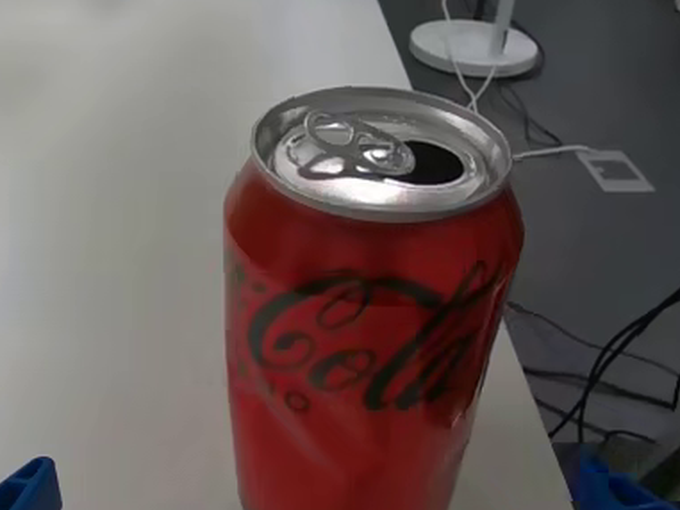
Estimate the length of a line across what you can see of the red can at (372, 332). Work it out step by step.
Physical size ≈ 6.1 cm
Endpoints: (226, 291), (487, 365)
Apparent size = √((487 − 226)² + (365 − 291)²) = 271 px
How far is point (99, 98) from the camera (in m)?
0.452
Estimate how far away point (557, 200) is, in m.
1.820
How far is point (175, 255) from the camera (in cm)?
32.3
